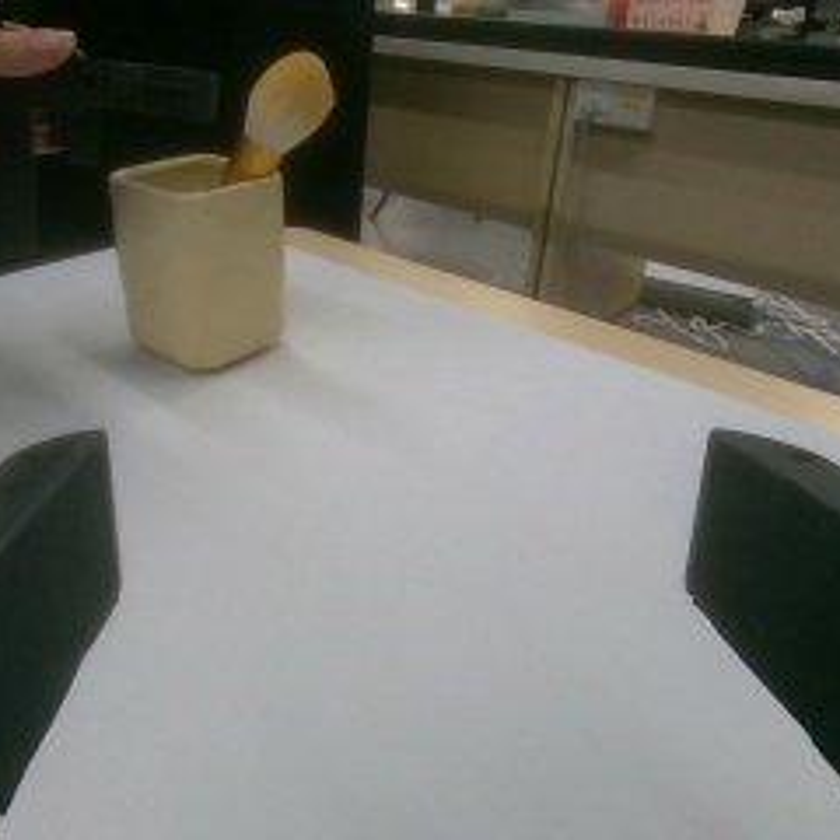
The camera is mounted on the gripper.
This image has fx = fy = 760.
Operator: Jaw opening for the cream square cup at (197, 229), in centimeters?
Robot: 9.3 cm
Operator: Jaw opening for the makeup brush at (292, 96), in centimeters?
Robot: 3.3 cm
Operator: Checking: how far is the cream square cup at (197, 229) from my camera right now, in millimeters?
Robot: 406 mm
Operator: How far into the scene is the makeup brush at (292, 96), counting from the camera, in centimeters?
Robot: 40.2 cm
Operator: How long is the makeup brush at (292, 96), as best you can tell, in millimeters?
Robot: 74 mm
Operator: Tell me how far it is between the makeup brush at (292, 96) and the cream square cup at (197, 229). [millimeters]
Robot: 86 mm
